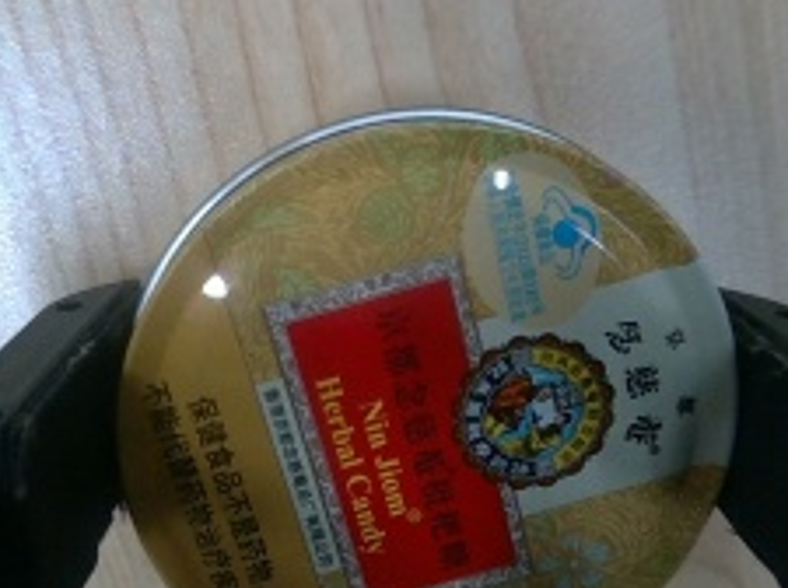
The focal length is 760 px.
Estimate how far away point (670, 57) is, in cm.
10.2
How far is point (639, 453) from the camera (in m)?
0.077
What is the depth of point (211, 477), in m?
0.076
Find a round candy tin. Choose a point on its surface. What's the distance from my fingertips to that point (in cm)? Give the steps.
Where the fingertips would meet: at (398, 341), depth ≈ 11.2 cm
Round candy tin: at (429, 393), depth ≈ 7.5 cm
Forward = object depth - fingertip depth = 7.5 - 11.2 = -3.7 cm
Right of the fingertips ≈ 0.0 cm
Down from the fingertips ≈ 0.3 cm
Straight-line distance = √(forward² + right² + down²) = √((-3.7)² + 0.0² + 0.3²) = 3.7 cm
